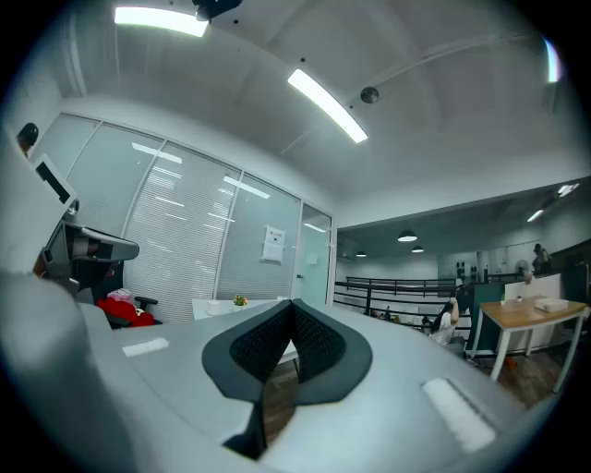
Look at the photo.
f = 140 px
Input: What's the camera depth reading for the surface at (329, 271)? Use feet. Answer in JSON.
Output: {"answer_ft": 8.5}
Input: What's the camera depth reading for the surface at (393, 126)? Use feet. Answer in JSON.
Output: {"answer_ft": 5.9}
Input: What's the camera depth reading for the surface at (327, 111)? Use feet. Answer in JSON.
Output: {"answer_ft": 4.0}
Input: What's the camera depth reading for the surface at (375, 139)? Use feet. Answer in JSON.
Output: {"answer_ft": 7.3}
Input: What's the camera depth reading for the surface at (361, 178)? Use feet. Answer in JSON.
Output: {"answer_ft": 8.7}
